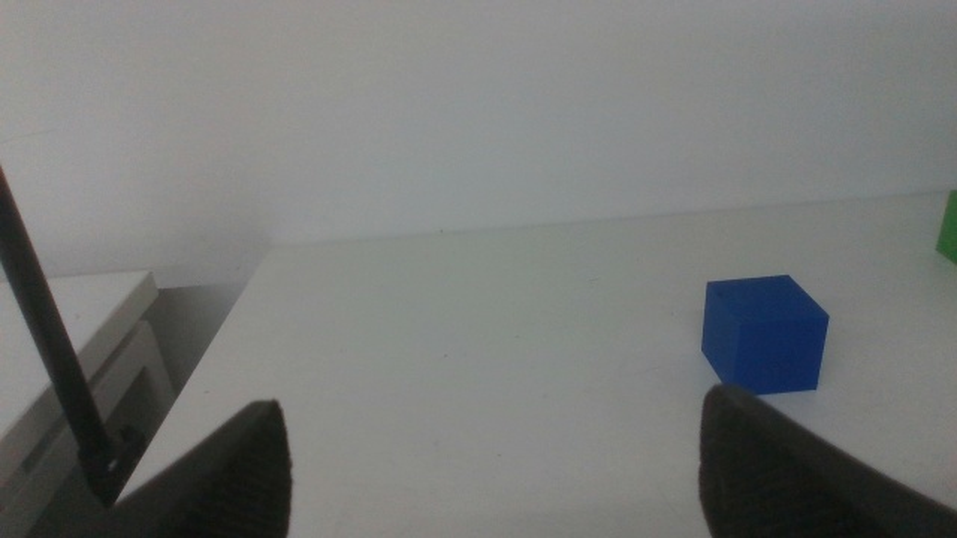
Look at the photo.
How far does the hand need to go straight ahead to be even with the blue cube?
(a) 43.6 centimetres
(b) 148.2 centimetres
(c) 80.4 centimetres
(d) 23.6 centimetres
d
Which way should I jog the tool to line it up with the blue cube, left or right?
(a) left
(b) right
b
